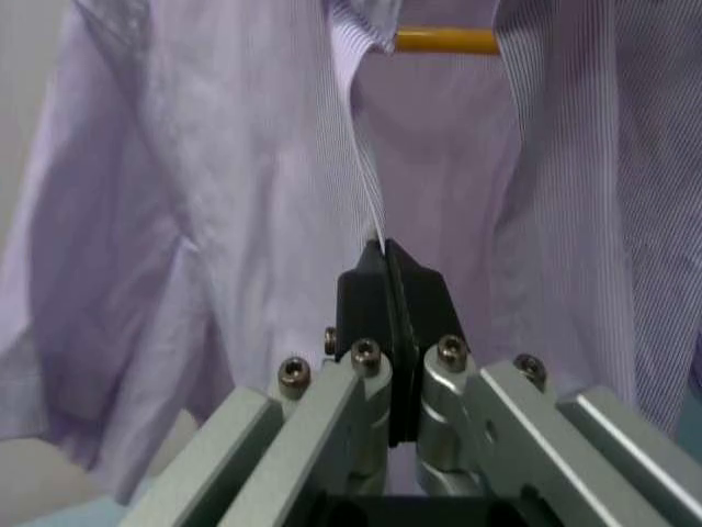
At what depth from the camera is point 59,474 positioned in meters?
0.53

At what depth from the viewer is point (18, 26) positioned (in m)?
0.46

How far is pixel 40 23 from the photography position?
45.8 centimetres
